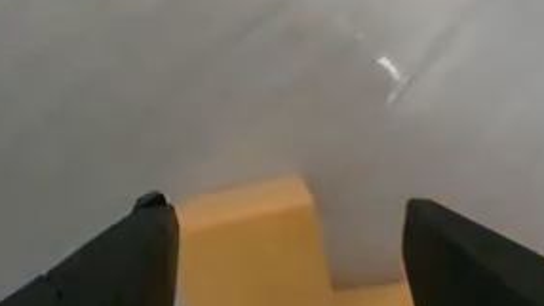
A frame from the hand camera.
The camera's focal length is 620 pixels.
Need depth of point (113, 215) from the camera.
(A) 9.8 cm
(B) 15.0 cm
B

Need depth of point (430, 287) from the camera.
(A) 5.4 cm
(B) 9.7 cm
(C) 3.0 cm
B

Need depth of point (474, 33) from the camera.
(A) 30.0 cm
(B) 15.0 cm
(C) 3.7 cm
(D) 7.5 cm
B

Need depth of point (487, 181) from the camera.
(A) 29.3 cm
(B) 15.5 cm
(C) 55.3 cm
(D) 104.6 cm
B

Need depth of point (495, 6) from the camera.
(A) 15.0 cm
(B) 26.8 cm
A

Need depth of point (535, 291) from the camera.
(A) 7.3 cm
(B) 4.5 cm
A

